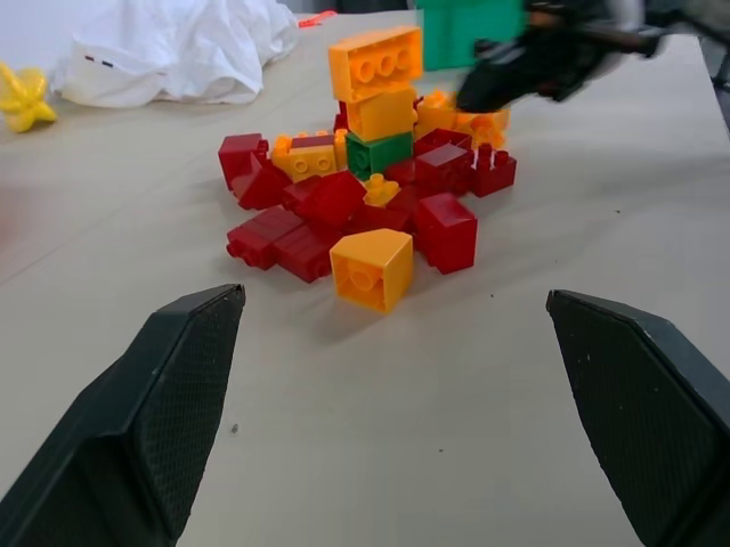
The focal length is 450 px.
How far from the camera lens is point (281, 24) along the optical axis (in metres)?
0.634

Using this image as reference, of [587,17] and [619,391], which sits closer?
[619,391]

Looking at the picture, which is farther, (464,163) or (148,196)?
(148,196)

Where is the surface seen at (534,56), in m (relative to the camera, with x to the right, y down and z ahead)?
(0.103, -0.133, 0.272)

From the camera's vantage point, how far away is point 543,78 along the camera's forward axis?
0.907 feet

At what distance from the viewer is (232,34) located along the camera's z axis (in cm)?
53.2

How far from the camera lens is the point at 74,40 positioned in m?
0.525

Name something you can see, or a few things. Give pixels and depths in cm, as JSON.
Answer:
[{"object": "green block", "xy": [379, 150], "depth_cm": 30.4}]

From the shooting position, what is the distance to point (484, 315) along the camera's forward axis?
0.216 m

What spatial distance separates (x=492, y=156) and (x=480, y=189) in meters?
0.026

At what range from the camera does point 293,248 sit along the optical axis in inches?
9.74

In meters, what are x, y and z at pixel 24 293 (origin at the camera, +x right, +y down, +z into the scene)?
(-0.202, 0.011, 0.263)

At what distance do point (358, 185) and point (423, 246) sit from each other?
0.056 m

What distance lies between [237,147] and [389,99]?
4.53 inches

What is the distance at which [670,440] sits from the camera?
64mm

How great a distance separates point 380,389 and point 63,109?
592 mm

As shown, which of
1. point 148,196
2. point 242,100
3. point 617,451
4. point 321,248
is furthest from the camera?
point 242,100

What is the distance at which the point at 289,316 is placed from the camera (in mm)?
227
